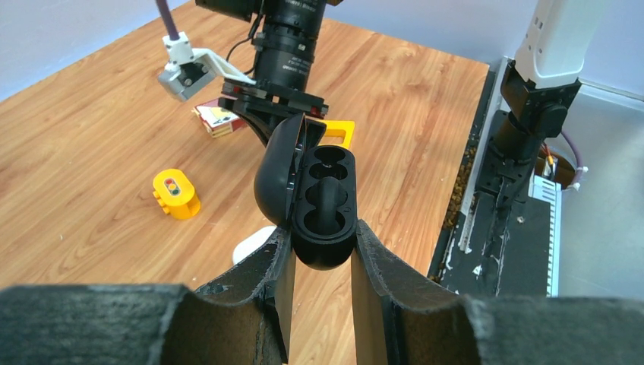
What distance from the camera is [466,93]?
0.621m

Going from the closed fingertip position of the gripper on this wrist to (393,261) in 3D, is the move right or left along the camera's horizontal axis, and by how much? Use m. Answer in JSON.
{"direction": "right", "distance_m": 0.020}

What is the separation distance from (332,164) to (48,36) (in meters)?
0.691

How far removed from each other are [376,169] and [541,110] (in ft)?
0.738

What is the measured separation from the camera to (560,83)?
0.390 m

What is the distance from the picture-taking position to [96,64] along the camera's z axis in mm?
604

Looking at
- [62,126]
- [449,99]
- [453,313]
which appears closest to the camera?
[453,313]

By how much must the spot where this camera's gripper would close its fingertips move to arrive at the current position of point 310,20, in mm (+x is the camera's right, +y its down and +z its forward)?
(-16, -177, 166)

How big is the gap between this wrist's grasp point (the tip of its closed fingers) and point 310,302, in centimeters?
23.7

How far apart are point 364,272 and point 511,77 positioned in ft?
1.455

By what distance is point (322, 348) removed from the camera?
1.083ft

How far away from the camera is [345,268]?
38.6cm

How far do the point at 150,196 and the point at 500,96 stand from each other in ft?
2.046

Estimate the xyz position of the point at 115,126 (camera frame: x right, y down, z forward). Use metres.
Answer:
(-0.331, -0.092, 0.507)

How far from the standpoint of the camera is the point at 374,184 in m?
0.468

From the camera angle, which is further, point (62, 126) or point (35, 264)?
point (62, 126)

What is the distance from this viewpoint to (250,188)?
1.477 feet

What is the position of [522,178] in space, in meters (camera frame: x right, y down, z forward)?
(0.287, -0.011, 0.481)

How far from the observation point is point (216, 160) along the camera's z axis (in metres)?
0.477

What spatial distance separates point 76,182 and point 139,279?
18.4 centimetres

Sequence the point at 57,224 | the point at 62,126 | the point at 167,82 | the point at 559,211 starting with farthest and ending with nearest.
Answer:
the point at 62,126 > the point at 559,211 > the point at 57,224 > the point at 167,82

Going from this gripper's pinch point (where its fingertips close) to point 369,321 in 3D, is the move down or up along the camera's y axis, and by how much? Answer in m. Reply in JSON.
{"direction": "down", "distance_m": 0.017}

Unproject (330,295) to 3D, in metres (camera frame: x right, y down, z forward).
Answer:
(0.003, 0.122, 0.365)

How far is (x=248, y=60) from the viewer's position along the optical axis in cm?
64.3

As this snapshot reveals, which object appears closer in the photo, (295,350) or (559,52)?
(295,350)

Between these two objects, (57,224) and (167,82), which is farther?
(57,224)

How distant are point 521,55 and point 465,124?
0.562 ft
